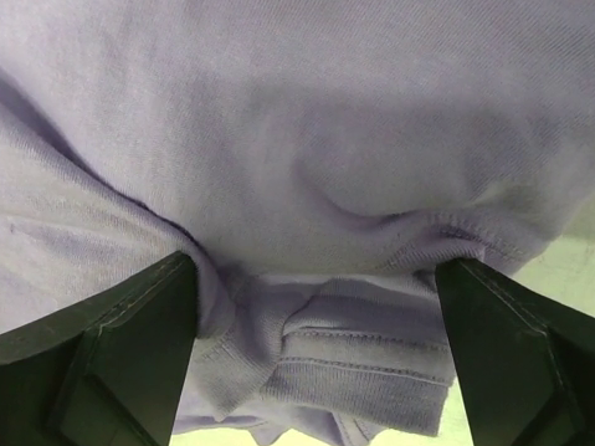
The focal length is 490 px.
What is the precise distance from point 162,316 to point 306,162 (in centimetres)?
5.4

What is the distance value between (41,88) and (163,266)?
0.224 feet

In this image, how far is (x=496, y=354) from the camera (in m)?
0.10

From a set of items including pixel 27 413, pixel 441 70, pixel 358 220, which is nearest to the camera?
pixel 27 413

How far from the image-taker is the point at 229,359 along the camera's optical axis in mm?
156

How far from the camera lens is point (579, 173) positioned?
4.87 inches

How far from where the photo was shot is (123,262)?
16.3 cm

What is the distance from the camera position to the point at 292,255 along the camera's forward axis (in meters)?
0.14

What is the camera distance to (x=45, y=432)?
0.07 meters

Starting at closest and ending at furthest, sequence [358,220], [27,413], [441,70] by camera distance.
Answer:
[27,413] < [441,70] < [358,220]

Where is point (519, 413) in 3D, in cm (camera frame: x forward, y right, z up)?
(9.0, 4.1, -3.5)

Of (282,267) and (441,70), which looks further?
(282,267)

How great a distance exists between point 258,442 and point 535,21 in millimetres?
231

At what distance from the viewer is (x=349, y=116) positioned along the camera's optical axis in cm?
12.6

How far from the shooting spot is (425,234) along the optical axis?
0.444ft

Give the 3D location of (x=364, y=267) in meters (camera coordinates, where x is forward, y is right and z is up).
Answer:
(0.142, 0.020, -0.013)

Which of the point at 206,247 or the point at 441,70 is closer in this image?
the point at 441,70

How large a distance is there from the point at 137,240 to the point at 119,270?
15 mm

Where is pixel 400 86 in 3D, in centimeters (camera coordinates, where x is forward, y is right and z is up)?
(11.9, 2.6, 3.4)

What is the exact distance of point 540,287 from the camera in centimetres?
16.8

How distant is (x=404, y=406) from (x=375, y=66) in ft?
0.33

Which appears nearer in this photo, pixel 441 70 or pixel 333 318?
pixel 441 70

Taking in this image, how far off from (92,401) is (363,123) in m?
0.09
